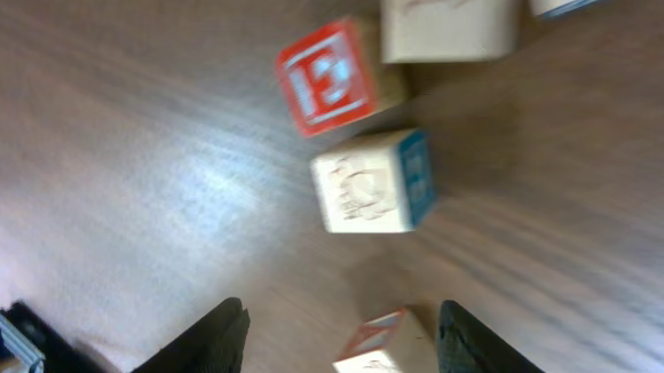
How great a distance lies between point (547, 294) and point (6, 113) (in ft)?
1.31

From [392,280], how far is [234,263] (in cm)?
9.9

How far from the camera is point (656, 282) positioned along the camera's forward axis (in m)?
0.12

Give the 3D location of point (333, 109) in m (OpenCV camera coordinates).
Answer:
(0.001, -0.026, 0.123)

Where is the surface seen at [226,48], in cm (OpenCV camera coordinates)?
(-5.0, -6.5, 17.5)

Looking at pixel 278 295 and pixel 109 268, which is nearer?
pixel 278 295

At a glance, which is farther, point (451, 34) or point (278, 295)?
point (278, 295)

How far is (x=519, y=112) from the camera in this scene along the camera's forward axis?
0.402ft

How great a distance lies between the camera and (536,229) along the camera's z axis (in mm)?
131

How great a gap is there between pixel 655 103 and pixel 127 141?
0.26 meters

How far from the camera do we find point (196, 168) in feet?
0.69

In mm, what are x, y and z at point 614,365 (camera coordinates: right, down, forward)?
(103, 65, 133)

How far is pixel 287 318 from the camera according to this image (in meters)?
0.21

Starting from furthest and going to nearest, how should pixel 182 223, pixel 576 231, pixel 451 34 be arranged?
pixel 182 223
pixel 576 231
pixel 451 34

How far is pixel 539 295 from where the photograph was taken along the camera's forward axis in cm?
13.8

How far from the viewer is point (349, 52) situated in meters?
0.11

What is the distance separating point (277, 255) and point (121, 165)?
0.425ft

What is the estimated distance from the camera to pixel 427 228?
15.2 cm

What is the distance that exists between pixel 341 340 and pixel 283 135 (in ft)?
0.36

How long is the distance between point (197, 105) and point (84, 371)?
35.9cm

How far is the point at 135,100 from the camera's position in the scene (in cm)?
21.9

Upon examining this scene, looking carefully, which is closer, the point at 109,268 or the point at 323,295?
the point at 323,295

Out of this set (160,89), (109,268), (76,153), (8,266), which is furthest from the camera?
(8,266)
